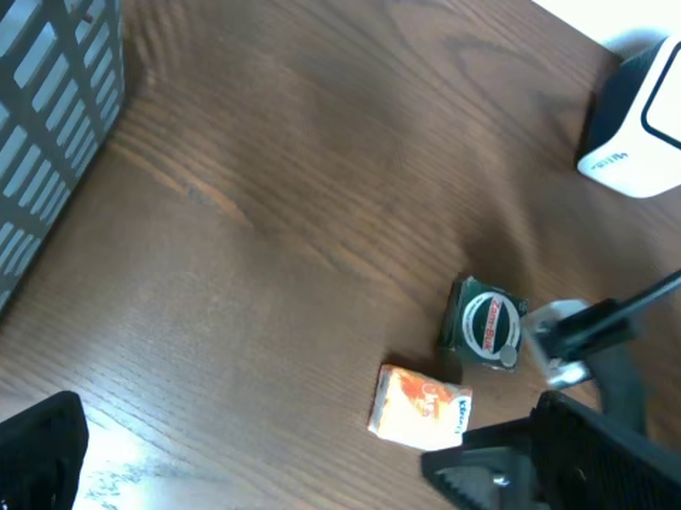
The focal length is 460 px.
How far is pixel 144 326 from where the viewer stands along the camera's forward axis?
1.087 ft

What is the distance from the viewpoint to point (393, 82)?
42.5 centimetres

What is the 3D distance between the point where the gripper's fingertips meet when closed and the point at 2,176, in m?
0.198

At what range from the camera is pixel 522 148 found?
458 millimetres

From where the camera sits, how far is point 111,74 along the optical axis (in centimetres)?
27.8

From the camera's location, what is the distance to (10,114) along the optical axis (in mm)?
184

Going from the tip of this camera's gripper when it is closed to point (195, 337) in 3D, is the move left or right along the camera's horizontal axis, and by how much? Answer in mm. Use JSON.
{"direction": "left", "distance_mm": 102}

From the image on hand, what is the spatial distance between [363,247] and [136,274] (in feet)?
0.600

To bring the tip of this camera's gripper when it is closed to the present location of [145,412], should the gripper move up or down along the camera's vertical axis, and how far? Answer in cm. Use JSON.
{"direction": "down", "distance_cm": 8.1}

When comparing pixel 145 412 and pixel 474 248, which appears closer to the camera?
pixel 145 412

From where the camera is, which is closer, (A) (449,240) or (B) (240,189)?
(B) (240,189)

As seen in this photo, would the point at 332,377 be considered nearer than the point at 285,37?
Yes

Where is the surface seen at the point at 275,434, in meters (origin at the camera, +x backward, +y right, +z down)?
(-0.350, -0.050, 0.138)

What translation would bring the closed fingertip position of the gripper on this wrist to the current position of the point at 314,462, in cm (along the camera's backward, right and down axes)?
(-26.1, -1.2, 12.7)

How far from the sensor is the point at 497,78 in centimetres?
46.1

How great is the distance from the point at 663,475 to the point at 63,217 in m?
0.364

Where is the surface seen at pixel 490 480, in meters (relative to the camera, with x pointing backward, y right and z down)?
(-0.245, 0.077, 0.118)

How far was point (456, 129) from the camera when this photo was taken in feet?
1.438

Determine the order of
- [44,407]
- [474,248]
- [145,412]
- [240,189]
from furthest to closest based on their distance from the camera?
[474,248], [240,189], [145,412], [44,407]

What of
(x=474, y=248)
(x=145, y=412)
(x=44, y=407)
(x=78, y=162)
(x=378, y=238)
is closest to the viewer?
(x=44, y=407)

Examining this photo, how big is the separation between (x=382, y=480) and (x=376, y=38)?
0.384 m

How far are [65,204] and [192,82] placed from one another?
0.139 m

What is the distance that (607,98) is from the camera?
47.1 cm

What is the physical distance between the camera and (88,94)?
25.6 cm

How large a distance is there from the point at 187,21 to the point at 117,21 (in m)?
0.144

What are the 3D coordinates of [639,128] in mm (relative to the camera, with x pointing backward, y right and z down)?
(-419, 259, -111)

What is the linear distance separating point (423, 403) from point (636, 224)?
30.5 centimetres
